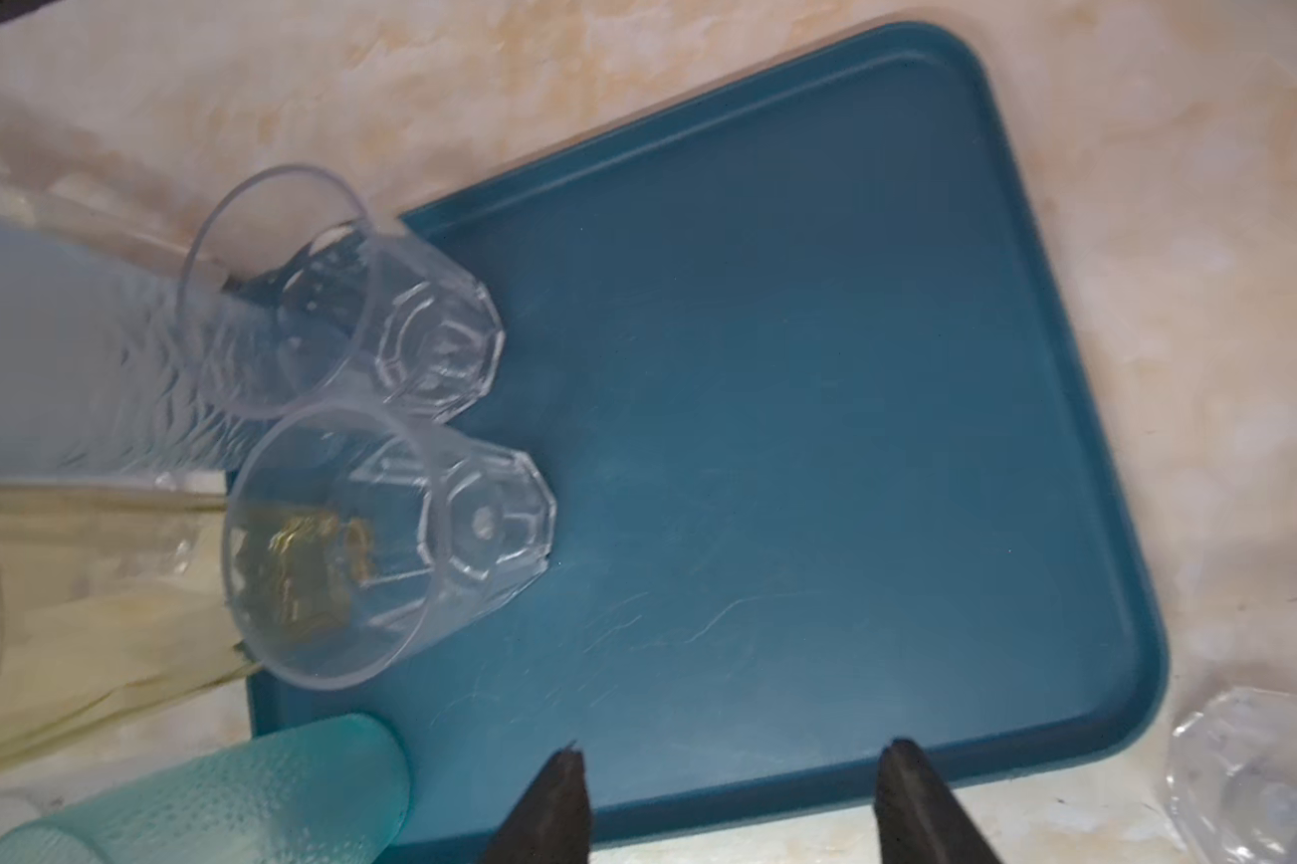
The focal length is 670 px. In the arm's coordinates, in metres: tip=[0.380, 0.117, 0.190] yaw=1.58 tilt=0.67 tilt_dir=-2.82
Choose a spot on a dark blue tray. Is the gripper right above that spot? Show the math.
Dark blue tray: pixel (793, 392)
Spot straight below the gripper: (847, 625)
Gap right in the picture ~ -0.020 m
Gap up in the picture ~ 0.087 m
Picture right, in the arm's axes = (cos(yaw), sin(yaw)) = (cos(1.58), sin(1.58)) = (-0.009, 1.000)
Picture up, in the arm's axes = (-sin(yaw), cos(yaw)) = (-1.000, -0.009)
Move = gap right * picture right + gap up * picture up = -0.020 * (-0.009, 1.000) + 0.087 * (-1.000, -0.009) = (-0.087, -0.021) m
Target = tip + move = (0.380, 0.117) + (-0.087, -0.021) = (0.293, 0.096) m
Distance to move = sqrt((-0.087)**2 + (-0.021)**2) = 0.089 m
Lined up (within 0.02 m)? 0.089 >= 0.02, so no
